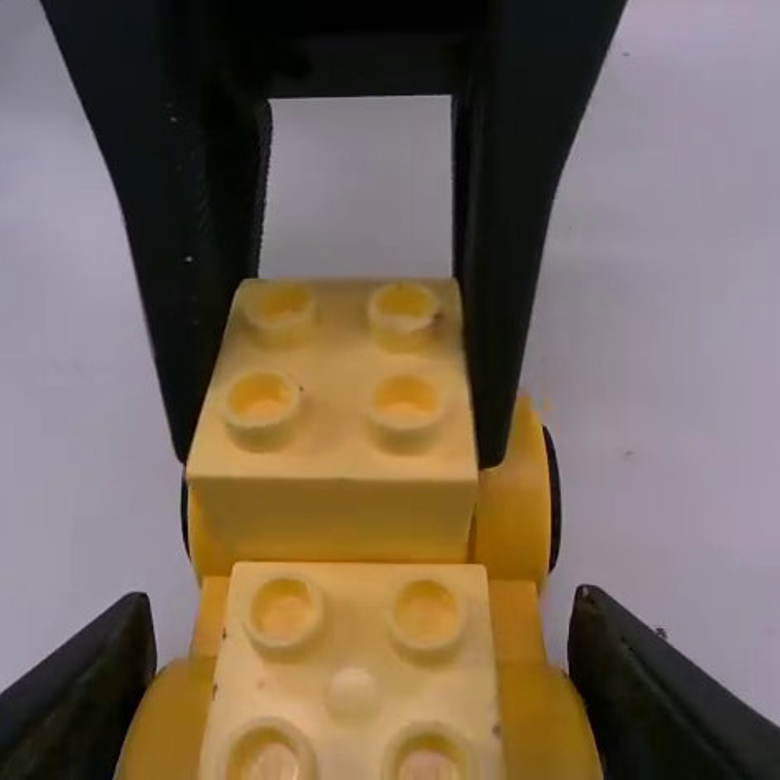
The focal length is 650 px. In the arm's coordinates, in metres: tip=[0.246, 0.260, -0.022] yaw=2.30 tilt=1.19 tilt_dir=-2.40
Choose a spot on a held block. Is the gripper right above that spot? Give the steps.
Held block: pixel (333, 393)
Spot straight below the gripper: (364, 628)
Gap right in the image ≈ -0.001 m
Gap up in the image ≈ 0.013 m
Image right, in the arm's axes = (cos(yaw), sin(yaw)) = (cos(2.30), sin(2.30)) = (-0.666, 0.746)
Image up, in the arm's axes = (-sin(yaw), cos(yaw)) = (-0.746, -0.666)
Move = gap right × image right + gap up × image up = -0.001 × (-0.666, 0.746) + 0.013 × (-0.746, -0.666) = (-0.009, -0.009) m
Goal = tip + move = (0.246, 0.260) + (-0.009, -0.009) = (0.237, 0.251) m
Length of the move = √((-0.009)² + (-0.009)²) = 0.013 m
Lined up (within 0.02 m)? 0.013 < 0.02, so yes
